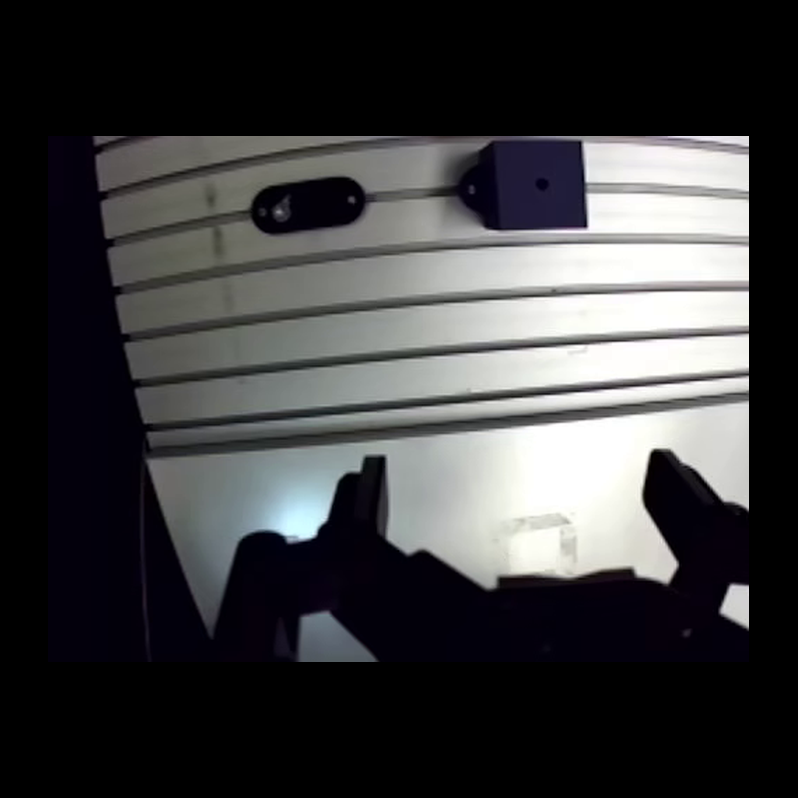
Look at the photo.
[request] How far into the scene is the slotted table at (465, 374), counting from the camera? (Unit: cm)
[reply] 51.8
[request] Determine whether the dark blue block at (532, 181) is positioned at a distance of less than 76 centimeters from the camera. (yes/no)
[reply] yes
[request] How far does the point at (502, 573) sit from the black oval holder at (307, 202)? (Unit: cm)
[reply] 44.4
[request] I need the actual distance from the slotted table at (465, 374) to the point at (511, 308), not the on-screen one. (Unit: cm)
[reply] 7.8
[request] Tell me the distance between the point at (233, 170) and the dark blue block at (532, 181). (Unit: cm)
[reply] 27.1
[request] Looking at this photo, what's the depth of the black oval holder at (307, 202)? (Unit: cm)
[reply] 45.2
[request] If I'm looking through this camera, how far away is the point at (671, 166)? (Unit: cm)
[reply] 44.5
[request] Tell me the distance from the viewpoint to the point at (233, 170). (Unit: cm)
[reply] 45.3
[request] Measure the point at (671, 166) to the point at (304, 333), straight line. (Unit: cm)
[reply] 39.9
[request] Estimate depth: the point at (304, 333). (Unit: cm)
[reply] 50.5
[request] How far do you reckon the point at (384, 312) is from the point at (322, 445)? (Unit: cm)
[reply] 14.4
